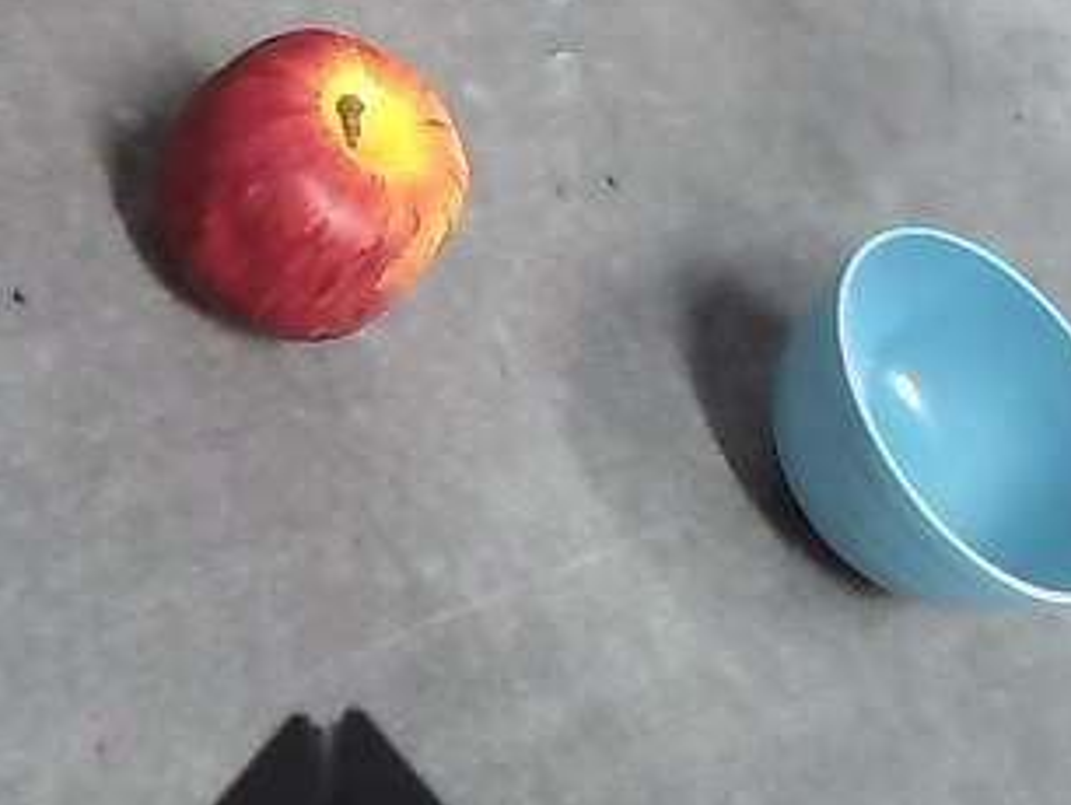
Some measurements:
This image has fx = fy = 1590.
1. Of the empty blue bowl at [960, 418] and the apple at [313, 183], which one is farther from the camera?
empty blue bowl
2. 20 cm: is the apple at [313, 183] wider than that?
no
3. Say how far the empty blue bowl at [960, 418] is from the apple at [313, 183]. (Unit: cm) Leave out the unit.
26.8
